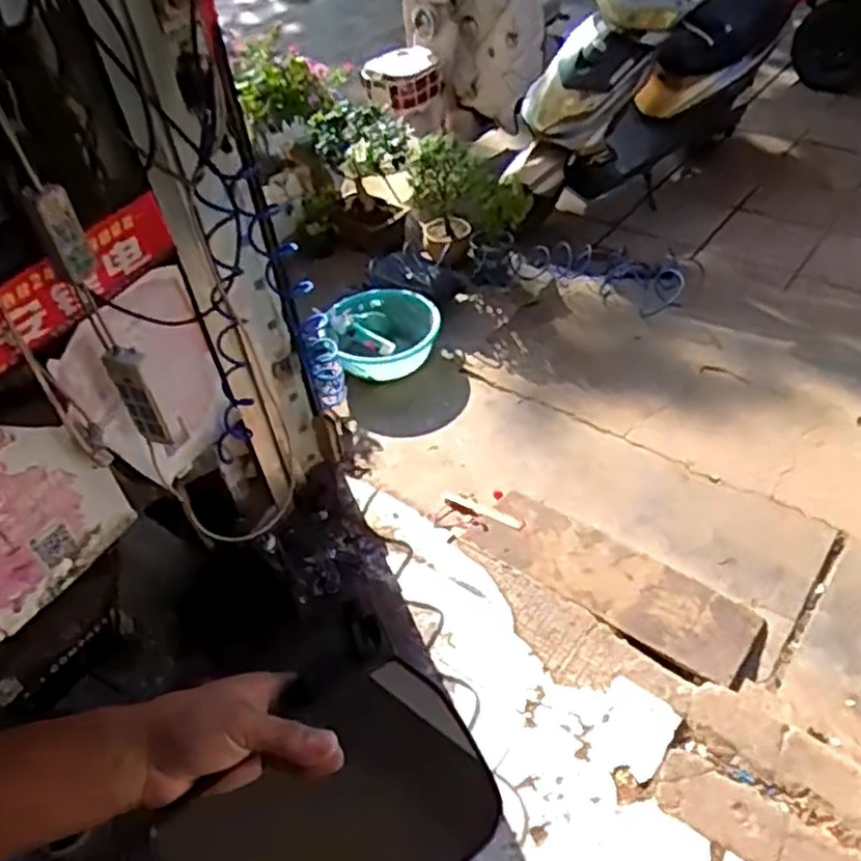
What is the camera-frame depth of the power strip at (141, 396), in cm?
125.7
